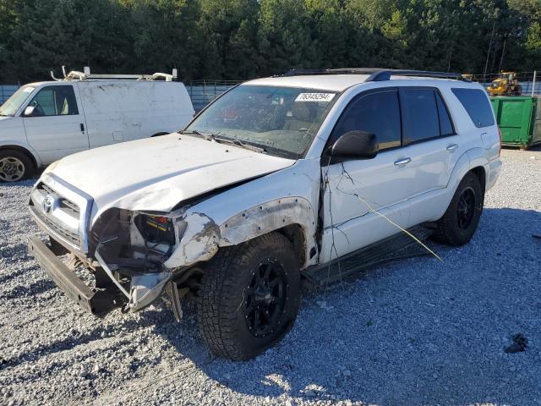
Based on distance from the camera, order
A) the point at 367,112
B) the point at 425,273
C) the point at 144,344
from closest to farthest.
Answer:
1. the point at 144,344
2. the point at 367,112
3. the point at 425,273

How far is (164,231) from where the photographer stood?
291 centimetres

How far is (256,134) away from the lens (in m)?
3.90

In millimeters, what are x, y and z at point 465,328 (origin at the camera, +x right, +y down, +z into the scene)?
(1564, 1008, 3762)

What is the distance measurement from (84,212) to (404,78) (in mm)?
3403

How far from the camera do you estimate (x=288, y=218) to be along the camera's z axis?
326cm

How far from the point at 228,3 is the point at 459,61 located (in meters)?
32.1

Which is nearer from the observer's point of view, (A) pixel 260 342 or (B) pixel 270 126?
(A) pixel 260 342

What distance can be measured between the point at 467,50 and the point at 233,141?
67.5m

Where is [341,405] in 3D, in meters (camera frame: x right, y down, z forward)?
(0.43, 1.24, 2.88)

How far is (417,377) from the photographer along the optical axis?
3.15 m

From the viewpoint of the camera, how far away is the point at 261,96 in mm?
4277

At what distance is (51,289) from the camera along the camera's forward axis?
13.7 feet

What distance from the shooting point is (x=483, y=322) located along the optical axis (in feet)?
12.6

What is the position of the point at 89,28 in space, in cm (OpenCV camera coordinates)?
(-1466, -1411, 3788)

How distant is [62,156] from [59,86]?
1.31m

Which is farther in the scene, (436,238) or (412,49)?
(412,49)

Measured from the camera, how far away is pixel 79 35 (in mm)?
38281

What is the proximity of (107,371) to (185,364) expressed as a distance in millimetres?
506

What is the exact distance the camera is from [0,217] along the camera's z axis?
623 cm

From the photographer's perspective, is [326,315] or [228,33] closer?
[326,315]

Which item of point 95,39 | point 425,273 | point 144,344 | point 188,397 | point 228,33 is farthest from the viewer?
point 228,33

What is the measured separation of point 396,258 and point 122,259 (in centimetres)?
294
